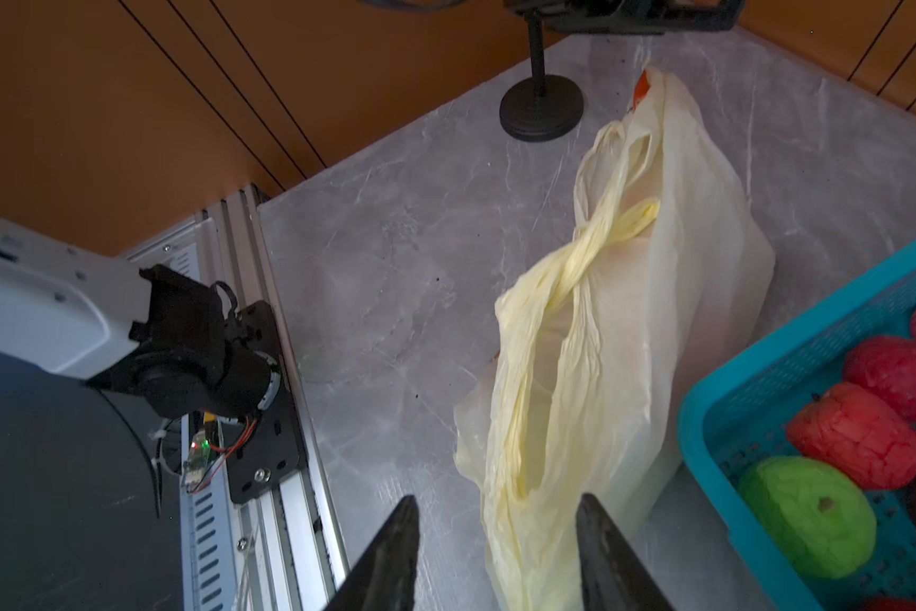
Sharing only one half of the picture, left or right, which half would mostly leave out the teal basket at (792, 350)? Left.
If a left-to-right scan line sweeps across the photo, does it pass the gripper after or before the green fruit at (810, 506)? Before.
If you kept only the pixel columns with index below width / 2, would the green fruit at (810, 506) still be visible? No.
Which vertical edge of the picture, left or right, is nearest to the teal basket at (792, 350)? Right.
